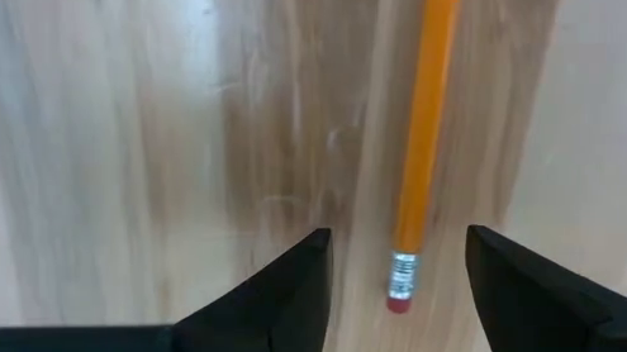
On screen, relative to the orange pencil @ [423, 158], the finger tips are lower.
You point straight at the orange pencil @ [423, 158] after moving 0.3 in to the right and 0.9 in up.
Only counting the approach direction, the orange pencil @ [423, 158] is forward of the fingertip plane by 0.2 in.
